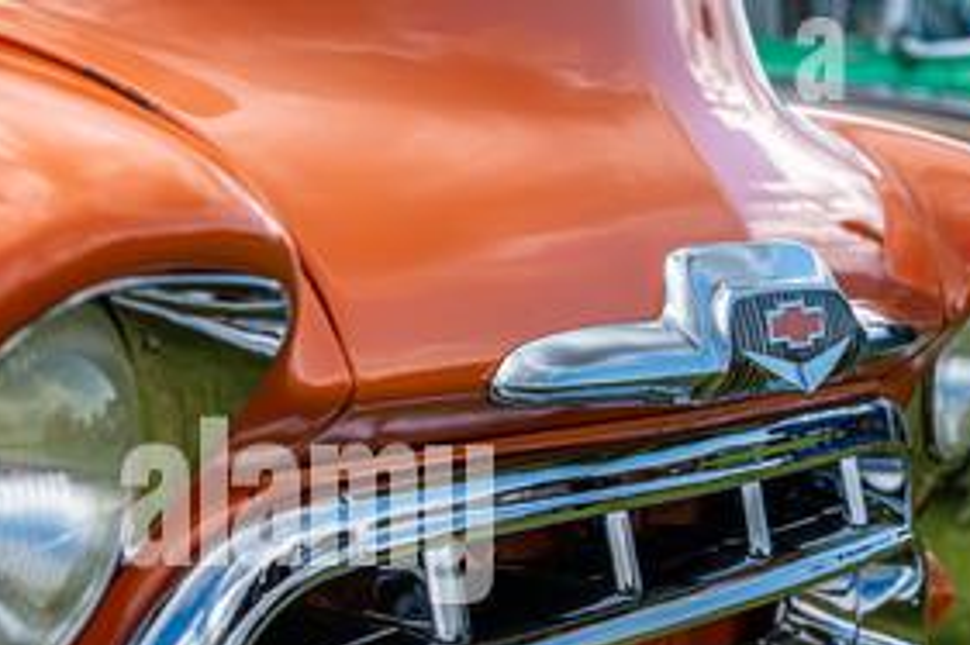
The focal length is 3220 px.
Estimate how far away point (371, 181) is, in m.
1.985
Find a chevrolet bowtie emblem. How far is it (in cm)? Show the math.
Pixel: (709, 336)
Edges: (495, 381), (906, 329)
Size in the image = √((906 - 495)² + (381 - 329)²) = 414 px
Physical size ≈ 26.8 cm
Distance = focal length × physical size / size in the image = 3220 × 26.8 / 414 = 208.4 cm
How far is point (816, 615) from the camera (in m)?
2.444
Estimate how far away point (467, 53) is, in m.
2.205
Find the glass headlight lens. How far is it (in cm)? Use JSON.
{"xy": [29, 498], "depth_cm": 170.2}
